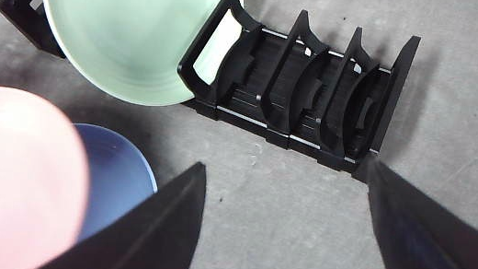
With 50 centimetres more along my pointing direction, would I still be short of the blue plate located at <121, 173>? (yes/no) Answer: No.
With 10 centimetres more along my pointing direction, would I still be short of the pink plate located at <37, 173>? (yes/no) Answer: Yes.
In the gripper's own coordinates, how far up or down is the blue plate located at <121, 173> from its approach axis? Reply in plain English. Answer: In the gripper frame, the vertical correction needed to align with the blue plate located at <121, 173> is 15.5 centimetres down.
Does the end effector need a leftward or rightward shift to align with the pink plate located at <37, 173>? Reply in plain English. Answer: The pink plate located at <37, 173> is positioned to the gripper's left.
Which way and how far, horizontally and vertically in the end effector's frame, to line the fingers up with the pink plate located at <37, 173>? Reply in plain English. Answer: To center the pink plate located at <37, 173> on the tool axis, the gripper moves 19.2 centimetres left and 11.5 centimetres down.
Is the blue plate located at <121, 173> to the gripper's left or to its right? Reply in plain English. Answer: The side of the gripper that the blue plate located at <121, 173> is on is the left.
